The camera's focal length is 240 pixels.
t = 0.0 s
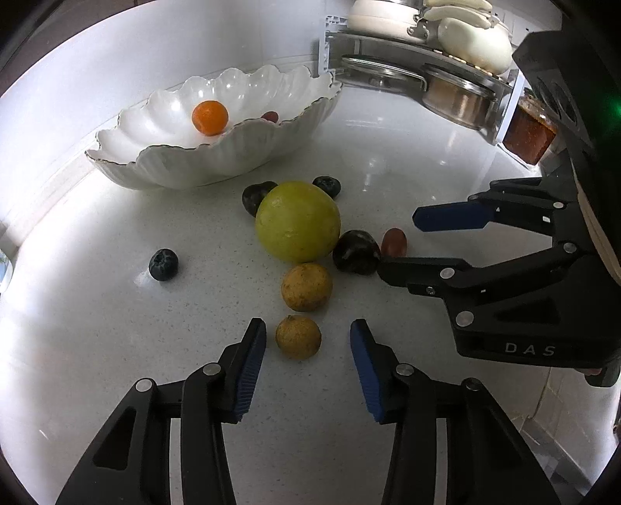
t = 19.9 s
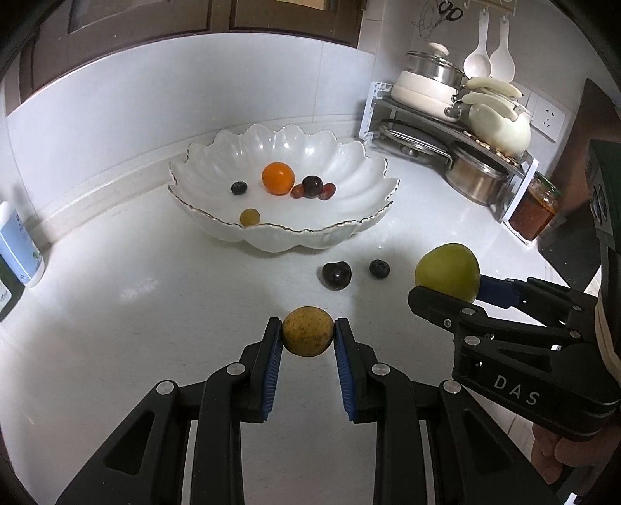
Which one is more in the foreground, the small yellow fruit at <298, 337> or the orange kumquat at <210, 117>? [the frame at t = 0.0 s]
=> the small yellow fruit
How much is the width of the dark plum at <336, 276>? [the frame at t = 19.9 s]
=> 0.029 meters
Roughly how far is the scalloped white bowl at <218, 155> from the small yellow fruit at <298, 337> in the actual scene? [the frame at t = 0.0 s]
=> 0.124 meters
